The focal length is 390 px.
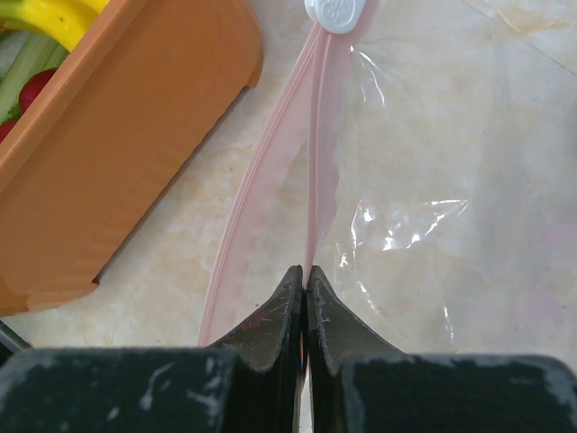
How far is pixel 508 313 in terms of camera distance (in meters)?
0.27

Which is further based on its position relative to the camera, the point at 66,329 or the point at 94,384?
the point at 66,329

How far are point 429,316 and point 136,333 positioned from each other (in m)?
0.26

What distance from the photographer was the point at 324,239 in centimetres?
32.1

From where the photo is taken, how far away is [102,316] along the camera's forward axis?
0.38 meters

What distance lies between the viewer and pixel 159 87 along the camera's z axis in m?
0.27

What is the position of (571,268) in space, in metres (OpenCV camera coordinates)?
(0.202, 0.037, 0.262)

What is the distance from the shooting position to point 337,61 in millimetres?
346

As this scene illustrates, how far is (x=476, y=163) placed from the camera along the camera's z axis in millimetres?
295

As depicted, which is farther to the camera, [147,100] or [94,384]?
[147,100]

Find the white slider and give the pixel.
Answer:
(339, 12)

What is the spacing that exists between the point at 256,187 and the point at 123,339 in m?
0.19

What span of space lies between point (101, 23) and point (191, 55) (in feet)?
0.23

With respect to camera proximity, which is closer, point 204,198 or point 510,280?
point 510,280

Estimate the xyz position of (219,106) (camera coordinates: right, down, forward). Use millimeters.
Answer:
(-58, -94, 339)

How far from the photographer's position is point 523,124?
289 mm

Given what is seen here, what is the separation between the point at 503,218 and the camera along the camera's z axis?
0.28 m

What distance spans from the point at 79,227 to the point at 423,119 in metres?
0.28
